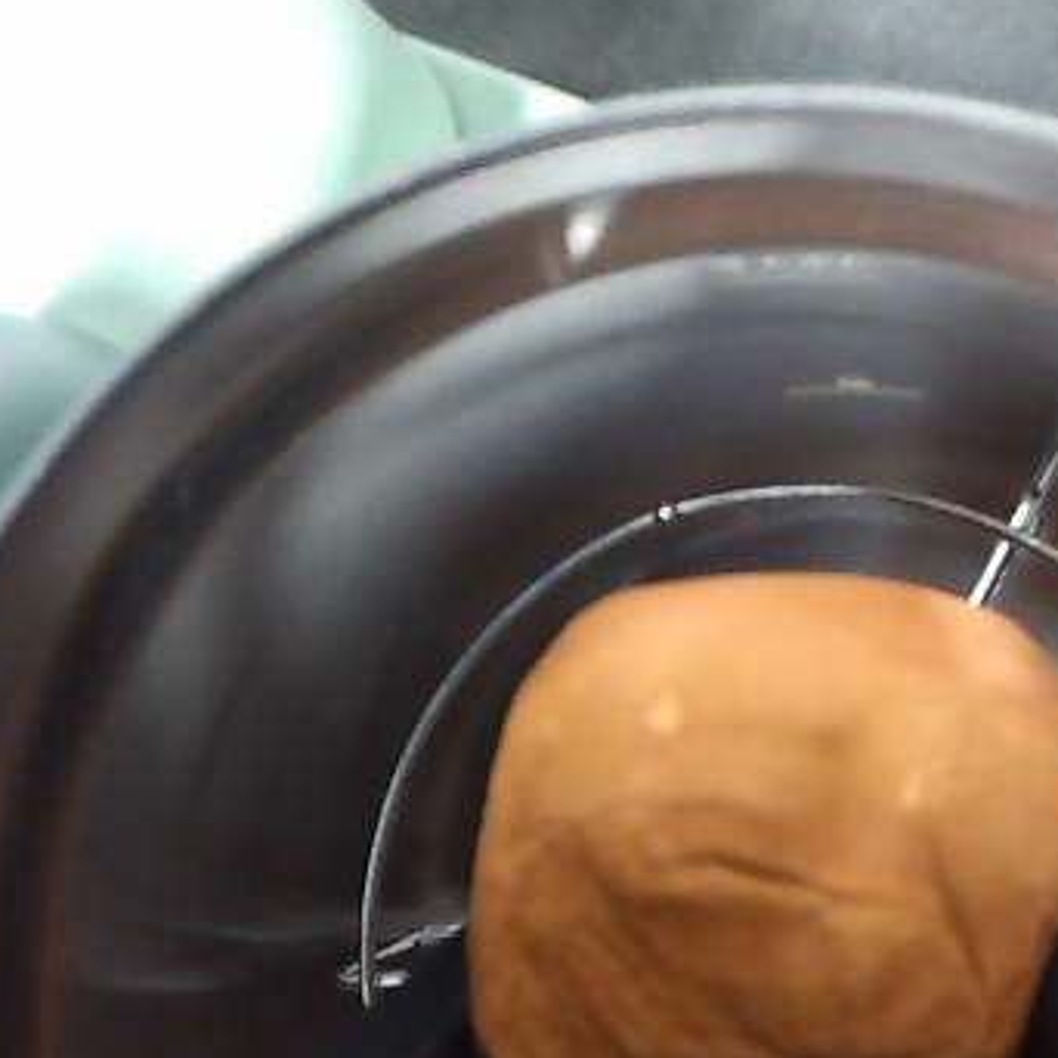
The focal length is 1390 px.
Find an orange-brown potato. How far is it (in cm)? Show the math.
Pixel: (787, 827)
Endpoints: (473, 965), (1033, 982)
Span in the image = √((1033 − 473)² + (982 − 965)²) = 560 px
Physical span ≈ 4.0 cm
Depth = focal length × physical span / span in the image = 1390 × 4.0 / 560 = 9.9 cm
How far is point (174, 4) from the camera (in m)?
0.172
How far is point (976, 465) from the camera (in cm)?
12.1
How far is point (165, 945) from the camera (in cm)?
13.1
